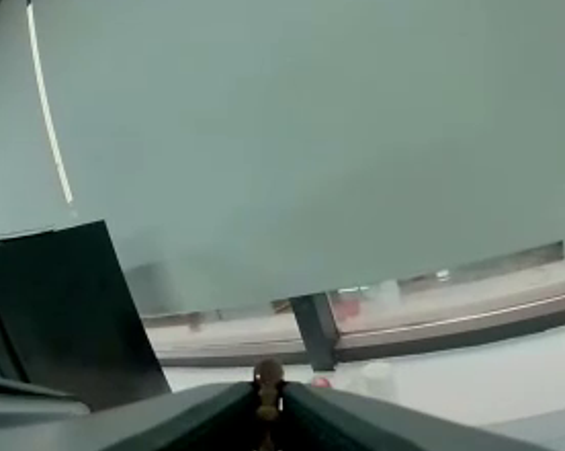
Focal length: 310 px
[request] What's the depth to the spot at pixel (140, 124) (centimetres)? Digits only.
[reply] 91.8
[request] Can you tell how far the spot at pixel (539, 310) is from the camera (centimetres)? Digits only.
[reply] 71.1
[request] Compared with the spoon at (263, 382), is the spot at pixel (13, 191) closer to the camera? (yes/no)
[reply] no
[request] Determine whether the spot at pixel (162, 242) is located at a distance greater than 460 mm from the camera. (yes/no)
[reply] yes
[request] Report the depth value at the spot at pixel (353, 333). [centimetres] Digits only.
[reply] 99.7
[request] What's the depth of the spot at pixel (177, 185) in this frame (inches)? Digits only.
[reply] 35.9
